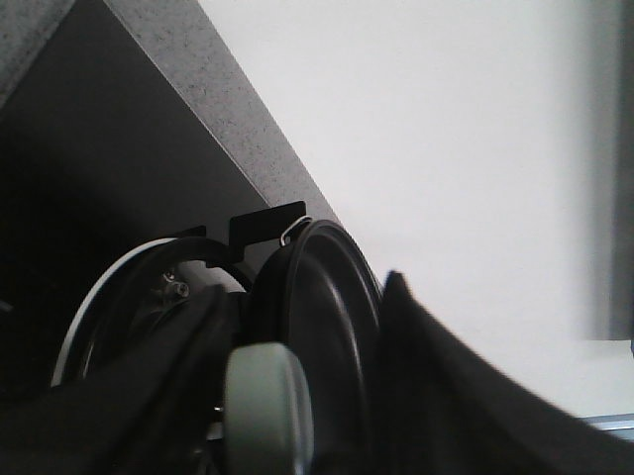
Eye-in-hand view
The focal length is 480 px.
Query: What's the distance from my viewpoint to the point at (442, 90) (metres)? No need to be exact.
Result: about 0.41 m
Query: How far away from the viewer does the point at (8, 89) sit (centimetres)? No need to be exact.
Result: about 20 cm
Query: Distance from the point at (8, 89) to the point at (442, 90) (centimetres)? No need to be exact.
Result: about 32 cm
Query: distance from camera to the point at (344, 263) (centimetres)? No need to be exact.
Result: about 28 cm
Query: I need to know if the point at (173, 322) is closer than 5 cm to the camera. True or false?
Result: false
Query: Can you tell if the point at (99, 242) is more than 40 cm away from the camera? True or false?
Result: false
